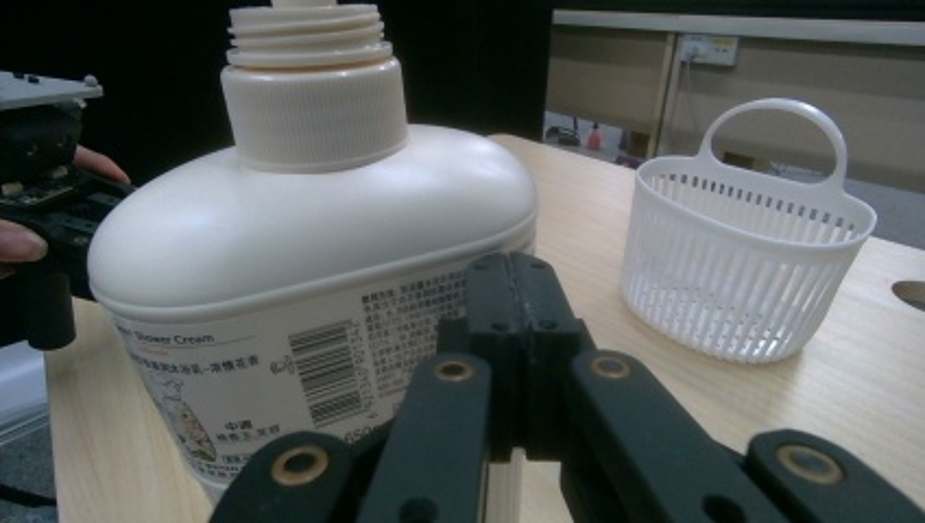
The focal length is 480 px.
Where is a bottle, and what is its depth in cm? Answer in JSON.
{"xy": [278, 260], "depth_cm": 9.3}
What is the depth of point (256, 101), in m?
0.09
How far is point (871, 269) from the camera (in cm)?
38.6
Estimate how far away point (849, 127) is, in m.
1.31
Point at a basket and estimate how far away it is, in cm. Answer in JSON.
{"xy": [747, 238], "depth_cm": 24.6}
